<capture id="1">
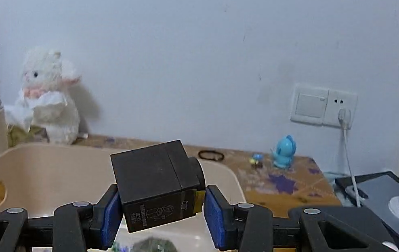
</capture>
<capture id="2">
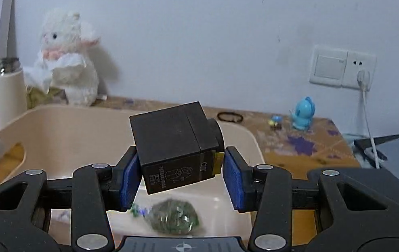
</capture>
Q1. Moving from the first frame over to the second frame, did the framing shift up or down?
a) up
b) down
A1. b

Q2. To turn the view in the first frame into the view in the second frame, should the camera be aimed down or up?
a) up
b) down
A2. b

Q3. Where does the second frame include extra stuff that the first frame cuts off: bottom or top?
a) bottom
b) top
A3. a

